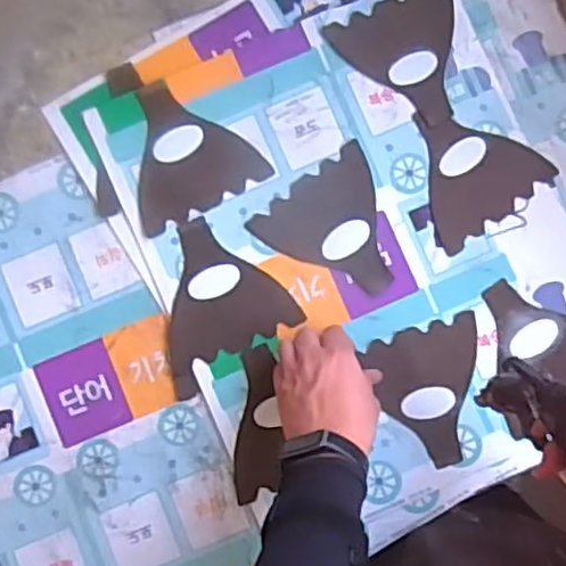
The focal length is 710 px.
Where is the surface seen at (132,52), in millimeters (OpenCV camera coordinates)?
(-142, -218, 690)

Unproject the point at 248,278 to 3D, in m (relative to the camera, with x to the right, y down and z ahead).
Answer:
(-0.032, -0.004, 0.674)

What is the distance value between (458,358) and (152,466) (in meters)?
0.304

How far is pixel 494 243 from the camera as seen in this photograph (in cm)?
66.0

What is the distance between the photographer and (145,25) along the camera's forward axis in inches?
27.38

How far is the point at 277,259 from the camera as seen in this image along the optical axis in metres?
0.675

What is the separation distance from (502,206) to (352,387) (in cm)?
23.5

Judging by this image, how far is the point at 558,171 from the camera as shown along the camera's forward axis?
26.08 inches

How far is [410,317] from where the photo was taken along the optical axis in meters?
0.660

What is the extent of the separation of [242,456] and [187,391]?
0.079 meters

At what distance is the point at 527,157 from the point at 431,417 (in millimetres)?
263

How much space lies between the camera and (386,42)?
0.677 meters

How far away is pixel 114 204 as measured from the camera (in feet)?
2.242

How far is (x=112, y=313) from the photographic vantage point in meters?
0.686

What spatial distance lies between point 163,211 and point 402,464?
1.066 ft

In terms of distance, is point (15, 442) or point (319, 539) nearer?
point (319, 539)

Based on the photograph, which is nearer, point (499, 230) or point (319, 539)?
point (319, 539)

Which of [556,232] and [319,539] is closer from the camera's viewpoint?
[319,539]

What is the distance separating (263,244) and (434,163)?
0.588 ft

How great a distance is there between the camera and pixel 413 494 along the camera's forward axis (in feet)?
2.121

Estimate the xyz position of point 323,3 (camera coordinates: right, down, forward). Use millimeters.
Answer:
(40, -266, 680)
